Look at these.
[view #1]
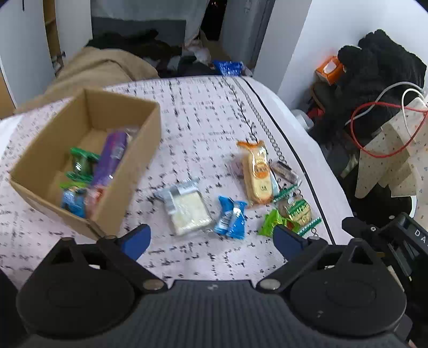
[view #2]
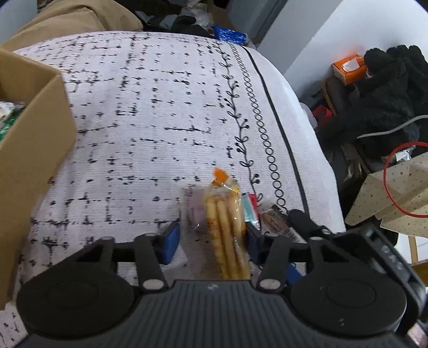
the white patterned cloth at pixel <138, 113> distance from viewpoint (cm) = 20.1
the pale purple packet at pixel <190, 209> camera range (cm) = 16.8
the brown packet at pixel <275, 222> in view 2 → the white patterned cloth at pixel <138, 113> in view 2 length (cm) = 18.4
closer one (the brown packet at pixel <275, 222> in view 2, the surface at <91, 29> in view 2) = brown packet at pixel <275, 222> in view 2
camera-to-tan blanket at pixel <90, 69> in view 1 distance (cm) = 57.3
